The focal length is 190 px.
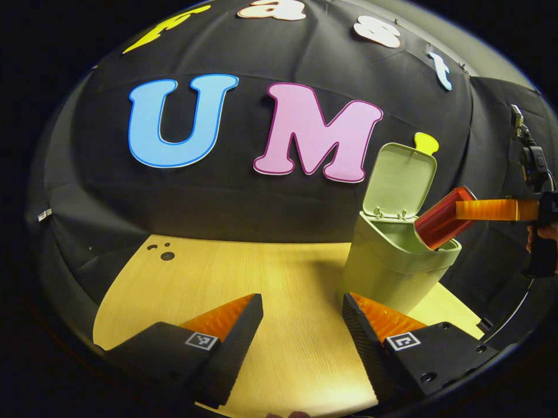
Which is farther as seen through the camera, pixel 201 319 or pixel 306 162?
pixel 306 162

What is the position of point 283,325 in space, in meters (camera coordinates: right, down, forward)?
(0.003, 0.321, 0.369)

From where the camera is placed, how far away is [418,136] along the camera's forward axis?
505 mm

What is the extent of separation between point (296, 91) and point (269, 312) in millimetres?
678

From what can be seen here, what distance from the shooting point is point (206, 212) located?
23.96 inches

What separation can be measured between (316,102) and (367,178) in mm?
328

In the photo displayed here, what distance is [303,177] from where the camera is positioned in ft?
1.867

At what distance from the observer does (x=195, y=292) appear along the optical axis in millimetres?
440

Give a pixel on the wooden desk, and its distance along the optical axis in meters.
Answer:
(276, 278), 0.539 meters

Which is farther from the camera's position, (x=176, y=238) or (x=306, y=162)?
(x=176, y=238)

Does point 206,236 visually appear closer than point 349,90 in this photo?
No

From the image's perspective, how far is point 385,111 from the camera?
1.532 feet

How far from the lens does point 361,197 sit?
0.606m

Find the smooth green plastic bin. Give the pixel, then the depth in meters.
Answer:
(393, 261), 0.261 meters

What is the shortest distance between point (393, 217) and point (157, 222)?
80.3 cm

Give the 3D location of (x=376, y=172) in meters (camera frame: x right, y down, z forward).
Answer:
(0.219, -0.097, 0.377)

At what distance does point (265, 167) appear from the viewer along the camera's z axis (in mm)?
537

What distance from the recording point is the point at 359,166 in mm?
555

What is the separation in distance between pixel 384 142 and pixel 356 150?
120mm
